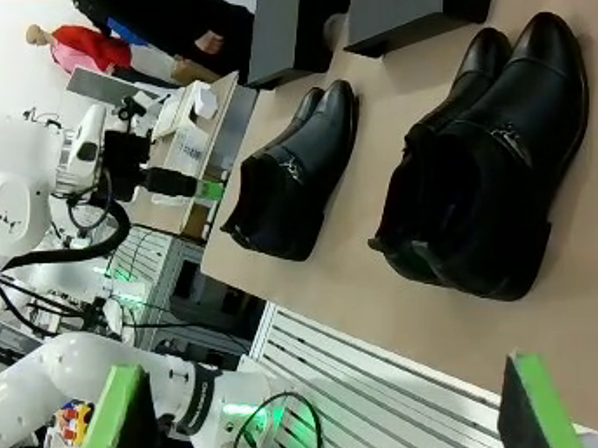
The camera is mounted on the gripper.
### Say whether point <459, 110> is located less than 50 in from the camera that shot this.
yep

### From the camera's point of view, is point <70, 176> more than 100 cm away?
nope

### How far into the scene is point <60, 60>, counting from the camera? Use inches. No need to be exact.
The camera is 174 in from point <60, 60>.

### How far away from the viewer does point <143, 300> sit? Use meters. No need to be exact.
2.08 m, roughly.

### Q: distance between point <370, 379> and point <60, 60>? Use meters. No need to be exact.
Approximately 4.26 m.

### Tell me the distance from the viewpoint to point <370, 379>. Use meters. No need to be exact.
It's 0.88 m away.

